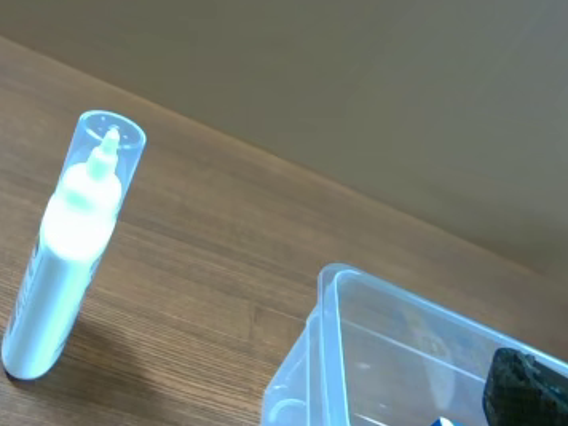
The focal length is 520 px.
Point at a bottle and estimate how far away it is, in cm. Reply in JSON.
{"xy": [109, 139], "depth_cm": 22.1}
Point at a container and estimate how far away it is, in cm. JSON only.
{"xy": [383, 372], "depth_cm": 31.3}
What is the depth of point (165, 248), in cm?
39.4
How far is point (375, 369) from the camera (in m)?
0.31
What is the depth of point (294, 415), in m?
0.25
